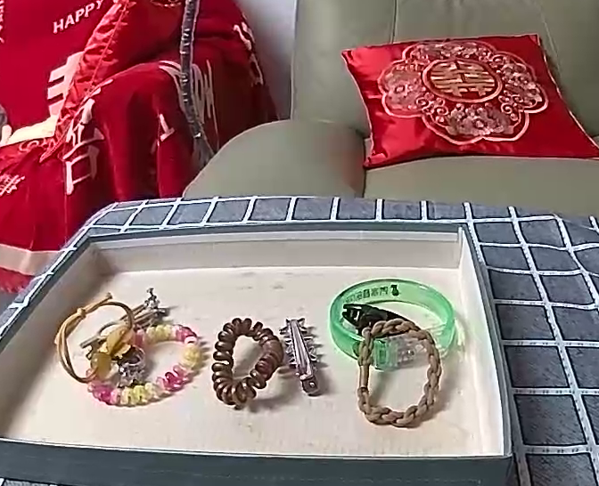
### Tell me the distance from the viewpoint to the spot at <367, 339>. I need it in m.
0.285 m.

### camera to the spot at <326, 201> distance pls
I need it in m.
0.504 m.

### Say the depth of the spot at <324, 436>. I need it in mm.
253 mm.

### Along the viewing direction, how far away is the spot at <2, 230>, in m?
0.996 m.

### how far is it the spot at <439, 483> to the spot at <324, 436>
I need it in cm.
6.9 cm.

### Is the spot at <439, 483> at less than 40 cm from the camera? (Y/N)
Y.

